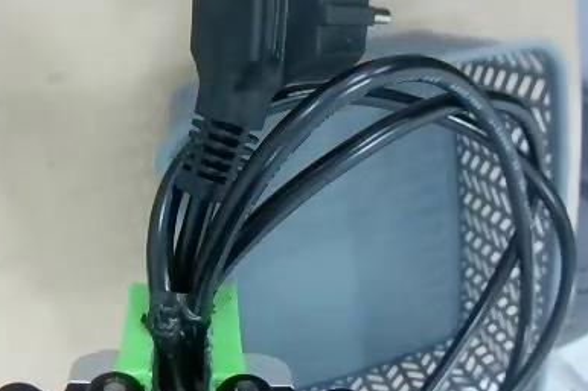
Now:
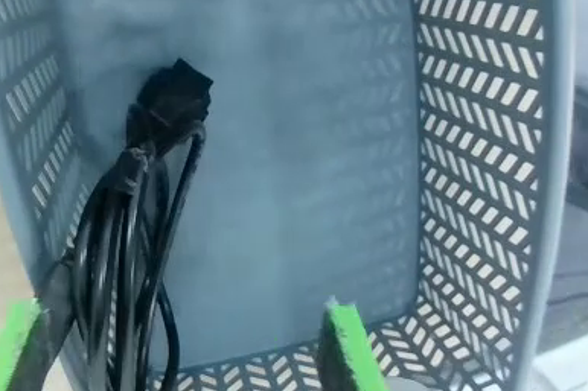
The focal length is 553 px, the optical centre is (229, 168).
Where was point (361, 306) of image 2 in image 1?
[417, 335]
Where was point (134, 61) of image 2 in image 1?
hidden
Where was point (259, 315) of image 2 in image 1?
[340, 349]
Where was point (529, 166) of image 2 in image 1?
[539, 244]
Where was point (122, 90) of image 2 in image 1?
hidden
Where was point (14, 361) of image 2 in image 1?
on the gripper
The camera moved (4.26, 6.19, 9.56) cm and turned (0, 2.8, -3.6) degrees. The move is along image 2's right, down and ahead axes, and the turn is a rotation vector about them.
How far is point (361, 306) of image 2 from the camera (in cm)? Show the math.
Same point in image 1: (417, 335)
Lens distortion: too large to triangulate
Depth by eye ~ 36.8 cm
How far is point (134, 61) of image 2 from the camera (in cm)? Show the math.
Same point in image 1: hidden, so can't triangulate
Depth by eye ~ 28.7 cm
